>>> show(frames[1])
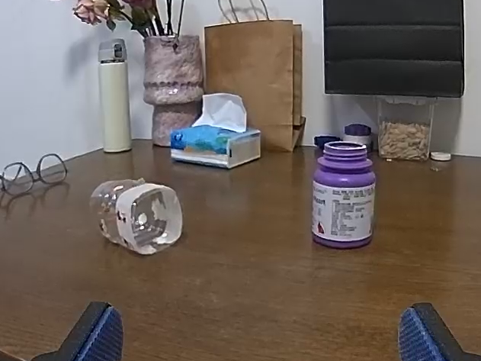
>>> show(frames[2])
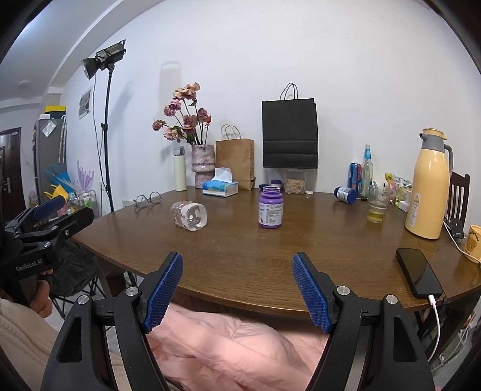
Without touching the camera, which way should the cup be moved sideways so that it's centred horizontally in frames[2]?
left
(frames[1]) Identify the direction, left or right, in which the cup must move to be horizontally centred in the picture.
right
